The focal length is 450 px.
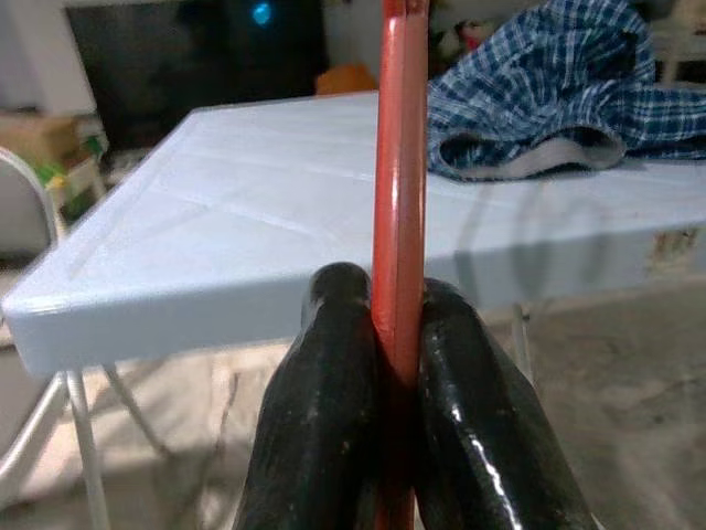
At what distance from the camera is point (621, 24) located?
43.6 cm

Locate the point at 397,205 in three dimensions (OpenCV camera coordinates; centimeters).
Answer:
(0.7, -1.0, 7.5)

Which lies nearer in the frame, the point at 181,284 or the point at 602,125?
the point at 181,284

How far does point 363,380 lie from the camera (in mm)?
61

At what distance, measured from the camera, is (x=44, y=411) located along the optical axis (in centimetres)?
67.0

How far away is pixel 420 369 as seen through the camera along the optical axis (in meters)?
0.067

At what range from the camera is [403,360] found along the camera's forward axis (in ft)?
0.228

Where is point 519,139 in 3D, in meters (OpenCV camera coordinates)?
(0.137, -0.106, 0.382)

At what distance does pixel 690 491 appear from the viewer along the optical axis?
3.037ft

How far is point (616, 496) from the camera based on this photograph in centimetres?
90.7

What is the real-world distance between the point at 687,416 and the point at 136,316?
4.370 feet

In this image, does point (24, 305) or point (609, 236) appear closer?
point (24, 305)

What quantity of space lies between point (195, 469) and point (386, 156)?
3.449ft

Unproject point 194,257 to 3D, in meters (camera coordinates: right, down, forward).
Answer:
(-0.091, -0.003, 0.252)

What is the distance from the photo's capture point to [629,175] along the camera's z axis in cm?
35.4

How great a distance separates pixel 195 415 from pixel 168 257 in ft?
3.138

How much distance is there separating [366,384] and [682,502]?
1157 millimetres

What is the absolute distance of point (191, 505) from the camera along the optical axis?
0.890 m

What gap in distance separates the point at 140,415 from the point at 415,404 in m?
1.167

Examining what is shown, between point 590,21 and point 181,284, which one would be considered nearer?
point 181,284

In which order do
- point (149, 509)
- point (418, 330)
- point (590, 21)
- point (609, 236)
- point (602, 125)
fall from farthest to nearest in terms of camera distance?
1. point (149, 509)
2. point (590, 21)
3. point (602, 125)
4. point (609, 236)
5. point (418, 330)

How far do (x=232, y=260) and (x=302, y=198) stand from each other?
0.108 meters

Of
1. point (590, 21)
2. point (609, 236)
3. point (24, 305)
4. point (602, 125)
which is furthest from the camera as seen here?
point (590, 21)
